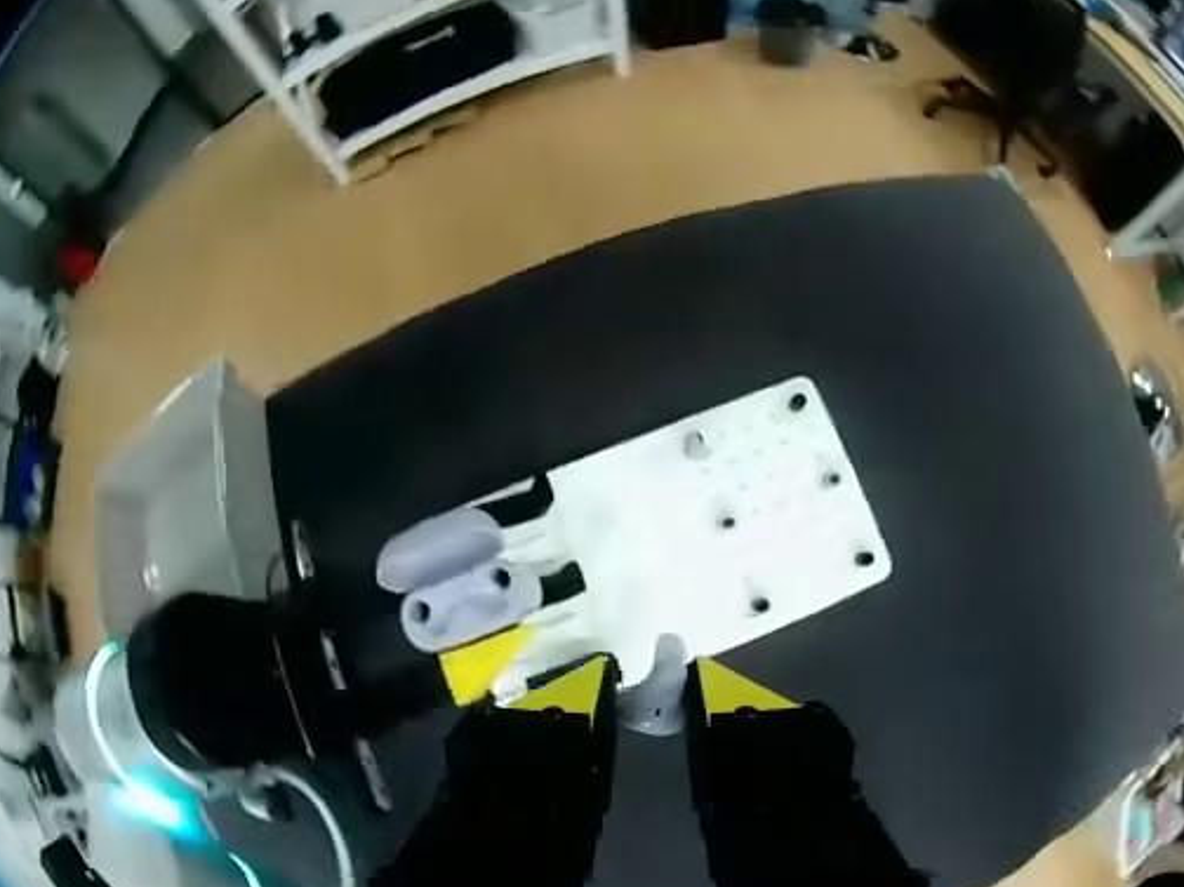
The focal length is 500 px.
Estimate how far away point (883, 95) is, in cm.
133.2
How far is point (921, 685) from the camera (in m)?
0.317
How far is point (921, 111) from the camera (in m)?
1.314
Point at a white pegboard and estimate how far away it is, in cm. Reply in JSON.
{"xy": [721, 525], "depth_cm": 33.5}
